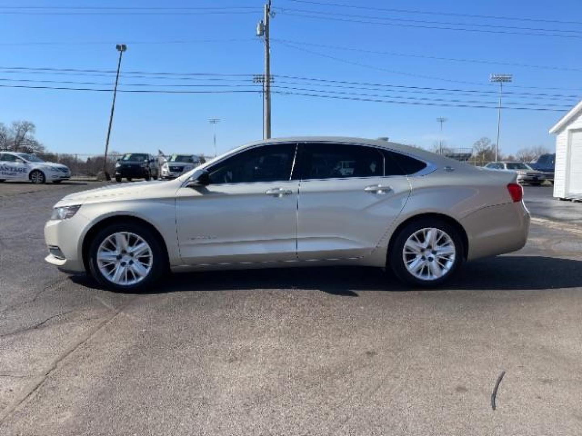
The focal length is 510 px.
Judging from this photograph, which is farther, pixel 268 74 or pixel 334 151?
pixel 268 74

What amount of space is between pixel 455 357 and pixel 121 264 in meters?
3.46

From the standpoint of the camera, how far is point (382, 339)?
13.5 feet

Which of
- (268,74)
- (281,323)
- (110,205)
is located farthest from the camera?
(268,74)

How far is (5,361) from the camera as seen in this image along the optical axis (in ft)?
12.3

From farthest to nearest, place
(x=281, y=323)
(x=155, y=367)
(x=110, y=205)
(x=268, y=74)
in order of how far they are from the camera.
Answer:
(x=268, y=74) > (x=110, y=205) > (x=281, y=323) > (x=155, y=367)

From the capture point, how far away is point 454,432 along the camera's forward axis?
280 centimetres

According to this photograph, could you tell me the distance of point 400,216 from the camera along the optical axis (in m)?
5.43

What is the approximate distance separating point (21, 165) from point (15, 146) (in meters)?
51.2

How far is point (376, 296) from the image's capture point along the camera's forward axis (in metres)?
5.24

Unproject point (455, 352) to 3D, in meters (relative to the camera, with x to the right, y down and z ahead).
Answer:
(1.24, 1.01, 3.84)

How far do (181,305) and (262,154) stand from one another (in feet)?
5.94

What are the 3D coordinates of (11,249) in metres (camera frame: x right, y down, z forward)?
(-4.38, 0.49, 8.01)

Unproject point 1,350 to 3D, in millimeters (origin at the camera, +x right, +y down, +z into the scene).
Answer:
(-2238, 1023, 3945)

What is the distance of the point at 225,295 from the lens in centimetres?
528

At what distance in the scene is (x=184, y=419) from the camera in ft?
9.71

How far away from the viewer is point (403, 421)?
2920 millimetres

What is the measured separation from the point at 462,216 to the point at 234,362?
121 inches

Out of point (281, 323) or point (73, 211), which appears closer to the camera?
point (281, 323)

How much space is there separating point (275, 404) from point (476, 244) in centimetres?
335

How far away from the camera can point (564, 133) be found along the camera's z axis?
20.0m

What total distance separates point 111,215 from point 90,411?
2648mm

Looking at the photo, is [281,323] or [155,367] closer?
[155,367]
